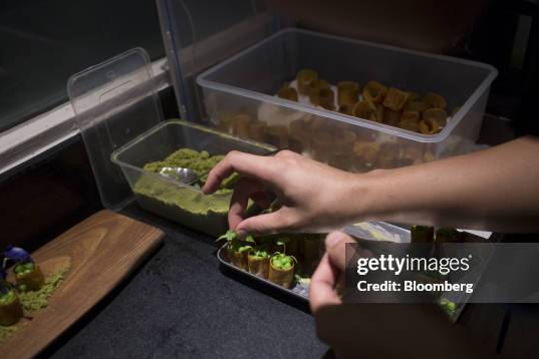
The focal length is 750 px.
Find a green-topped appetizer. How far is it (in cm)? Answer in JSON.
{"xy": [5, 300], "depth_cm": 66.4}
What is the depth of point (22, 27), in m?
0.788
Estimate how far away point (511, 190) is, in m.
0.607
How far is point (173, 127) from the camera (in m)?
0.869
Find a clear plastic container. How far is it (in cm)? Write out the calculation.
Location: (337, 128)
Edges: (199, 84), (484, 108)
Apparent size = √((484 - 199)² + (108 - 84)²) = 286 px
Actual size ≈ 33.2 cm
Distance = focal length × actual size / apparent size = 750 × 33.2 / 286 = 87.1 cm
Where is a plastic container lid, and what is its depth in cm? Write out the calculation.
Location: (113, 114)
Edges: (105, 207), (123, 52)
Apparent size = √((123 - 105)² + (207 - 52)²) = 156 px
Actual size ≈ 17.1 cm
Distance = focal length × actual size / apparent size = 750 × 17.1 / 156 = 82.2 cm
